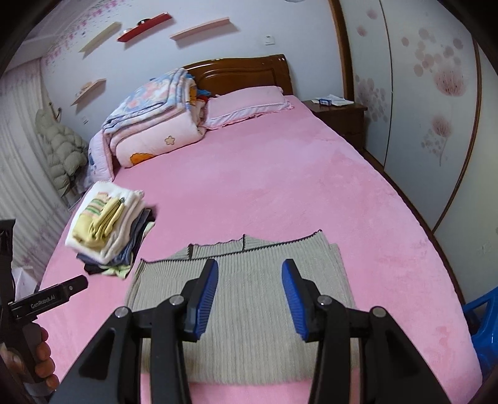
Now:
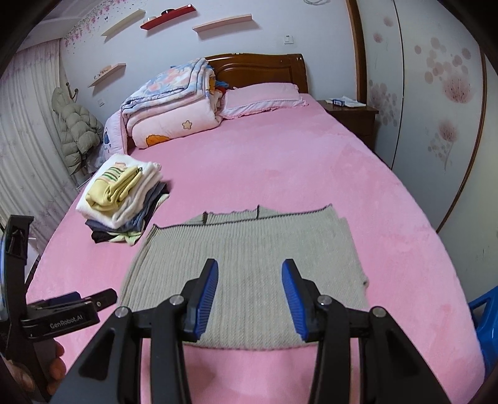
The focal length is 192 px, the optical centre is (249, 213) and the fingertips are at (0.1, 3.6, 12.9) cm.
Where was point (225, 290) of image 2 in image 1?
[215, 332]
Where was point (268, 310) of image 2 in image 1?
[257, 351]
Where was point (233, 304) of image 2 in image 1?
[224, 346]
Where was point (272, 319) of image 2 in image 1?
[262, 359]
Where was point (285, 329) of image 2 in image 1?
[274, 369]
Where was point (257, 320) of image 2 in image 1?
[247, 360]
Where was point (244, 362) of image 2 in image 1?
[239, 397]
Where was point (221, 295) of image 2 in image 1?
[211, 336]
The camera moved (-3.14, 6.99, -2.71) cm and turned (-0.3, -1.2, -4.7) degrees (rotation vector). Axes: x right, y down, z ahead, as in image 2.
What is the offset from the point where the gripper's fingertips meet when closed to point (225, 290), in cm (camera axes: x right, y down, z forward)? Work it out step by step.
In image 1: (215, 332)
Lens distortion: too large to triangulate
Depth ≈ 34.3 cm
Right of the camera ≈ -4.5 cm
Down from the camera ≈ 14.7 cm
From the fingertips = (right, down, depth) − fingertips = (-4.5, 14.7, 34.3) − (0.1, 3.6, 12.9) = (-4.6, 11.1, 21.4) cm
If I closed now, would that point be between the fingertips? no
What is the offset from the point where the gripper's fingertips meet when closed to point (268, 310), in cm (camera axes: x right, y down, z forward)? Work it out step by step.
In image 1: (257, 351)
Lens distortion: too large to triangulate
Depth ≈ 30.0 cm
Right of the camera ≈ 3.2 cm
Down from the camera ≈ 16.8 cm
From the fingertips = (right, down, depth) − fingertips = (3.2, 16.8, 30.0) − (0.1, 3.6, 12.9) = (3.1, 13.2, 17.1) cm
If I closed now, would that point be between the fingertips? no
